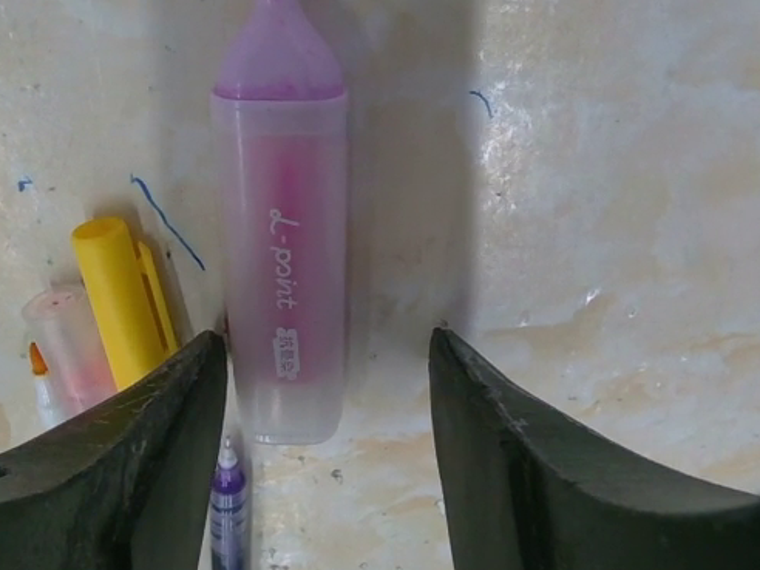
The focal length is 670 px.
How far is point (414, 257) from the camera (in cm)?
14.0
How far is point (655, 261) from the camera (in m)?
0.14
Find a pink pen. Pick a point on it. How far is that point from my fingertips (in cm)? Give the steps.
Where the fingertips would meet: at (327, 344), depth ≈ 14.9 cm
Pink pen: at (278, 93), depth ≈ 10.9 cm
Forward = object depth - fingertip depth = 10.9 - 14.9 = -4.0 cm
Right of the fingertips ≈ -0.7 cm
Down from the fingertips ≈ -4.6 cm
Total distance = √(forward² + right² + down²) = √((-4.0)² + (-0.7)² + (-4.6)²) = 6.1 cm
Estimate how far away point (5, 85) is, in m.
0.12
